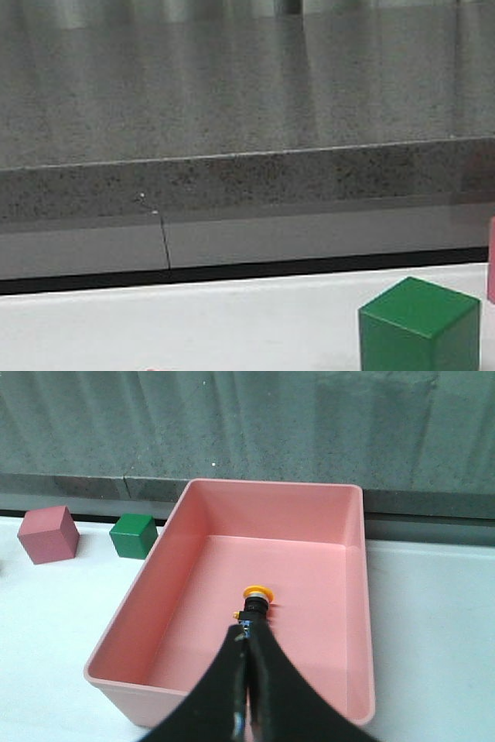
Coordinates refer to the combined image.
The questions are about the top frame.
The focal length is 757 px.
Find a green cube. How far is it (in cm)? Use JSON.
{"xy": [419, 343], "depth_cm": 38.1}
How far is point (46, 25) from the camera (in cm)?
107.3
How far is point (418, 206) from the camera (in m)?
0.527
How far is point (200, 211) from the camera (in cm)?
52.4
